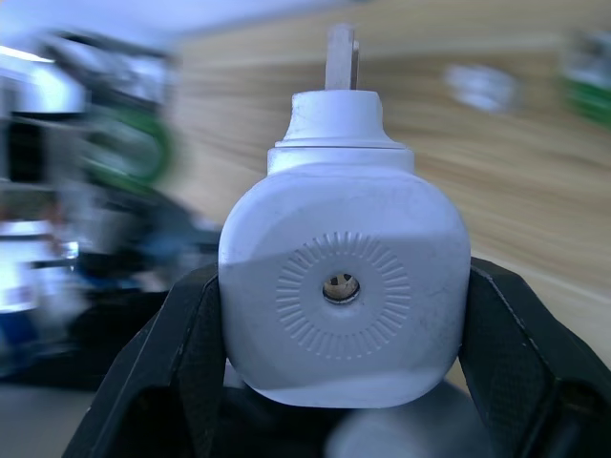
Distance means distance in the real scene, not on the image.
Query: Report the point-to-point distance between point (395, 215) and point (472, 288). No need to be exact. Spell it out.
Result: Three centimetres
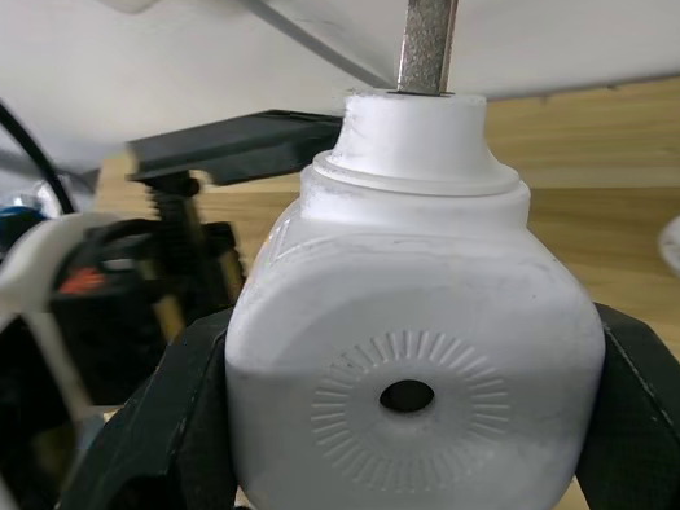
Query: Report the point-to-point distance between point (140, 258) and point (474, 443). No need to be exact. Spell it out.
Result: Nine centimetres
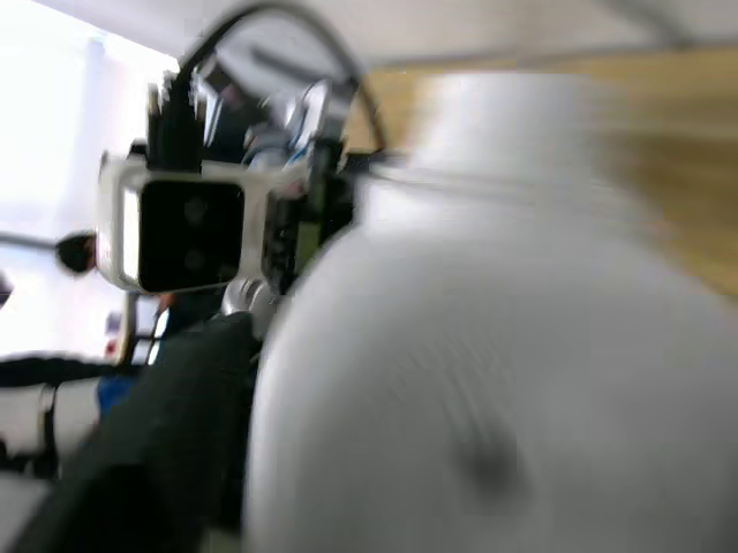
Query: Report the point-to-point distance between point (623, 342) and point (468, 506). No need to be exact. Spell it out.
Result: Four centimetres
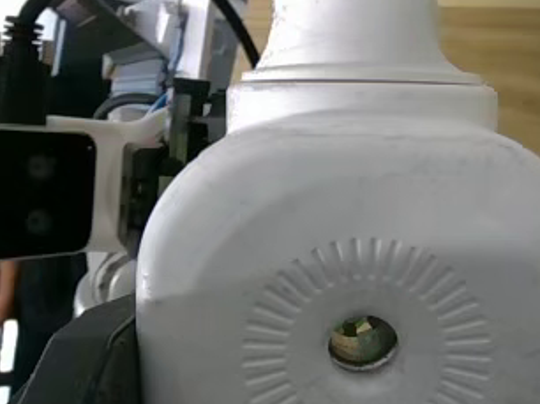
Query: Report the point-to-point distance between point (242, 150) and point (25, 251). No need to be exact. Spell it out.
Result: Seventeen centimetres
